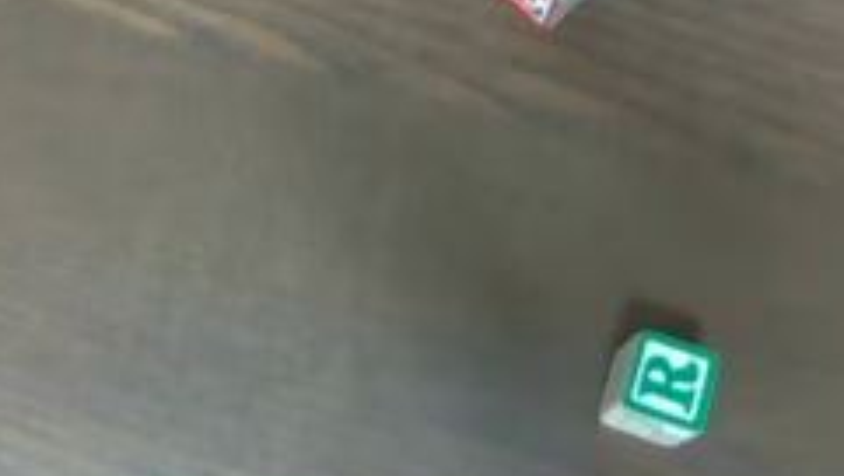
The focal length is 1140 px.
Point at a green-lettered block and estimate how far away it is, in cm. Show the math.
Location: (660, 390)
Edge pixels: (609, 374), (714, 404)
Size in pixels = sqrt((714 - 609)^2 + (404 - 374)^2) = 109 px
Real size ≈ 3.6 cm
Depth = focal length * real size / size in pixels = 1140 * 3.6 / 109 = 37.7 cm
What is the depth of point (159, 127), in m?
0.45
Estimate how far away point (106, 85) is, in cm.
45.9
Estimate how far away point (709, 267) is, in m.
0.44
